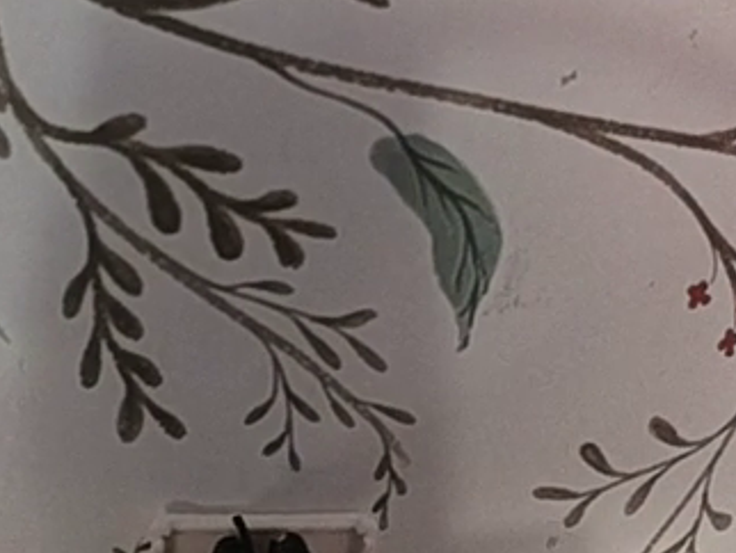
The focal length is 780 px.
Q1. Tell me how far into the scene the spot at pixel column 186, row 37 sits, measured from the camera. Measure in cm. Use a full sentence.
A1. The distance between the lens and the spot at pixel column 186, row 37 is 7.8 cm.

Q2. the spot at pixel column 625, row 241 further than 4 cm from cam
Reply YES or NO.
A2. YES.

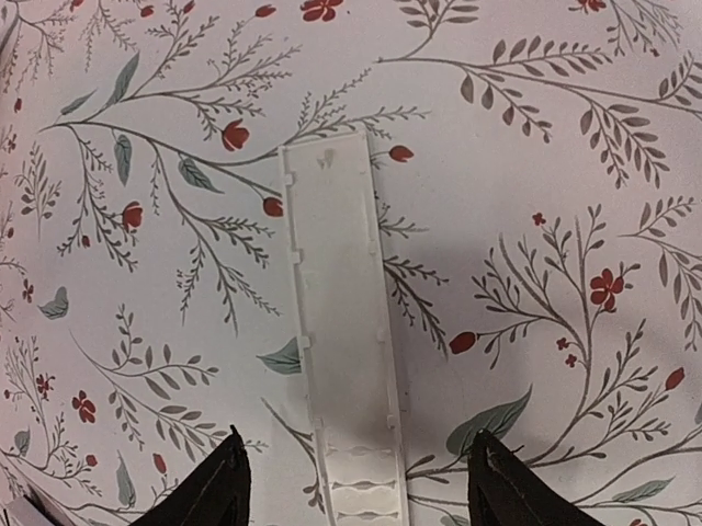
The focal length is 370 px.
Q3. Tell me how far into the scene the spot at pixel column 502, row 436 sits, measured from the camera. Measure in cm. Use a full sentence.
A3. The distance between the lens and the spot at pixel column 502, row 436 is 10.5 cm.

Q4. the spot at pixel column 587, row 140 further than 20 cm from cam
Reply YES or NO.
A4. NO.

